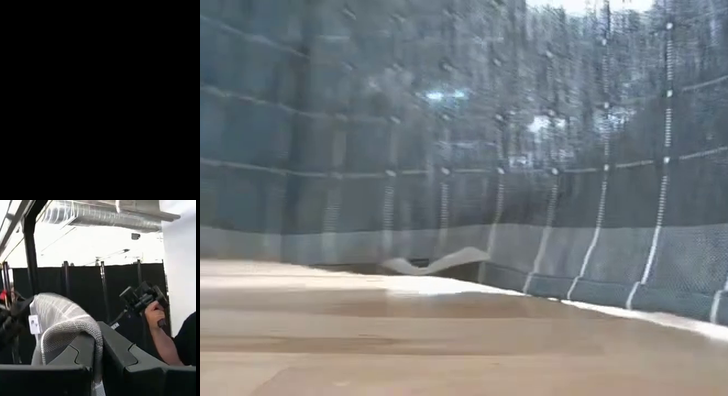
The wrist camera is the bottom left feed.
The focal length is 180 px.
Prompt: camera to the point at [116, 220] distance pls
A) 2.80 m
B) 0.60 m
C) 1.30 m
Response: A

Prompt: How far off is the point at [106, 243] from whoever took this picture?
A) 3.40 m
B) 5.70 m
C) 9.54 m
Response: A

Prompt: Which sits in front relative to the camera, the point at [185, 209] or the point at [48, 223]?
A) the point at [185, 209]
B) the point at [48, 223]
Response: B

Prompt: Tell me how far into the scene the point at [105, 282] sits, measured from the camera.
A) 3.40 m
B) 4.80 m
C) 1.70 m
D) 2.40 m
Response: C

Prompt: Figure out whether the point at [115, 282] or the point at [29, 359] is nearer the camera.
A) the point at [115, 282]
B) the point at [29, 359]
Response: B

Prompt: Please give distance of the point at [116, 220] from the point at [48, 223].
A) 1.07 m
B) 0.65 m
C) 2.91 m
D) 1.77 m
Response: A

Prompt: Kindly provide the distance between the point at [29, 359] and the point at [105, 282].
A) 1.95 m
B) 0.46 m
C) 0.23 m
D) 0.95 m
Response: D

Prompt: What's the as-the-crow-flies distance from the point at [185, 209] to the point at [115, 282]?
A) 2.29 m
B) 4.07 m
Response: A

